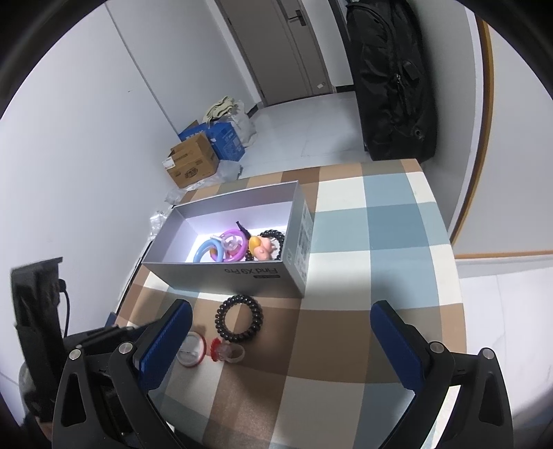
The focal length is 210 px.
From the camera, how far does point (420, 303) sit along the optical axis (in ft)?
0.484

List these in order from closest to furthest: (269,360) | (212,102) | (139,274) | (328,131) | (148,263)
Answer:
1. (269,360)
2. (148,263)
3. (139,274)
4. (328,131)
5. (212,102)

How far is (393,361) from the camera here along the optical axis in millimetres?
73

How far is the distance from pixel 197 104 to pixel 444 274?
1794 millimetres

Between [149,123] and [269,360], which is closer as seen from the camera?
[269,360]

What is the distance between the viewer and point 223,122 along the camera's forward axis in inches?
50.11

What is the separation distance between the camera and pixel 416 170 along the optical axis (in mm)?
243

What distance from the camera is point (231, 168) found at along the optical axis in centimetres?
119.0

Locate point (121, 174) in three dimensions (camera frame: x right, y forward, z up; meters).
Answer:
(-0.837, 0.836, 0.337)

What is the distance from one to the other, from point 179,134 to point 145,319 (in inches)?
53.23

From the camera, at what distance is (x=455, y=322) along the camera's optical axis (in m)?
0.123

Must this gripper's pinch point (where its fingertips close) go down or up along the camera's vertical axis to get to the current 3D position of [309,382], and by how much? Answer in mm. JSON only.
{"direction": "down", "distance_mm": 77}

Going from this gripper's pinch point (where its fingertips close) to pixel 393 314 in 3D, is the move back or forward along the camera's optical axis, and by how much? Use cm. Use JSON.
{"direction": "back", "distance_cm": 4.3}

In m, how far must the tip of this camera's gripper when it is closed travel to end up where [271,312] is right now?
0.073

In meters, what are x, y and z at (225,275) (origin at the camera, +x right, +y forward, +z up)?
(-0.050, 0.182, -0.032)

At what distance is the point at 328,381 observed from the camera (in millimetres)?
137

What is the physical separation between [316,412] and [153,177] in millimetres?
1295

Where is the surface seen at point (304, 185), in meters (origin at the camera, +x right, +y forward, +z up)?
(0.032, 0.304, 0.079)

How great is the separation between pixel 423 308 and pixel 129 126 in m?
1.362

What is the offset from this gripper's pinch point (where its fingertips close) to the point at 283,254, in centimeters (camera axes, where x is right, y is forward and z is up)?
(-0.1, 2.3, 2.6)

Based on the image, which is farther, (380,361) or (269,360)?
(269,360)

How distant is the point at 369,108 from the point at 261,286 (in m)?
0.417

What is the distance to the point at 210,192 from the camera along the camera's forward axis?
1.266ft

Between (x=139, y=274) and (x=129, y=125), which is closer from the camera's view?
(x=139, y=274)

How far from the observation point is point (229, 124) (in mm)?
1267

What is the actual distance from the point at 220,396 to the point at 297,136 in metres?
1.517

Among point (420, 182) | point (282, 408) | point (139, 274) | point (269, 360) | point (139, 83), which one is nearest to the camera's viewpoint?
point (282, 408)
